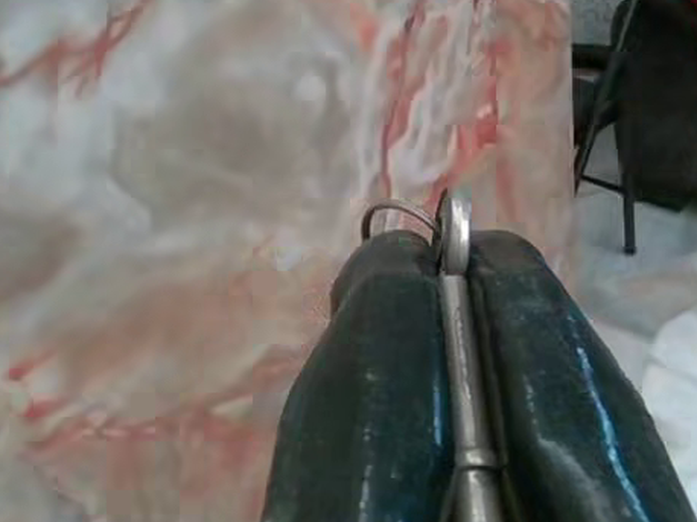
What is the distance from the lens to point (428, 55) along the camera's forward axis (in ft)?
1.46

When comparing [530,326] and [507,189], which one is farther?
[507,189]

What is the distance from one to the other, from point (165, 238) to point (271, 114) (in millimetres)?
90

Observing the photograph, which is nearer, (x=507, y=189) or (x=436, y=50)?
(x=436, y=50)

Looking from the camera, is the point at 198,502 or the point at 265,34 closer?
the point at 265,34

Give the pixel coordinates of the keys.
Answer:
[455,314]

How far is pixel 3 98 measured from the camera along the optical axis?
9.67 inches

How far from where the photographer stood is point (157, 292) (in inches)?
12.77

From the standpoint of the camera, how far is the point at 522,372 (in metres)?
0.06

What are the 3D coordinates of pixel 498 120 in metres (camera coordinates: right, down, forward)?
(0.137, -0.129, 0.550)

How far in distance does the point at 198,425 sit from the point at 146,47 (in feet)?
0.69

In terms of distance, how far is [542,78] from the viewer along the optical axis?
598mm

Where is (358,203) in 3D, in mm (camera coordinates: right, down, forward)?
(7, -41, 428)

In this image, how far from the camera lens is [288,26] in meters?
0.34

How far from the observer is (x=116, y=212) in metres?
0.29

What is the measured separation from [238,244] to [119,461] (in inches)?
5.00

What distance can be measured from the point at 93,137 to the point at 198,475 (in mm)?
212

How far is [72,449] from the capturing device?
0.32 meters
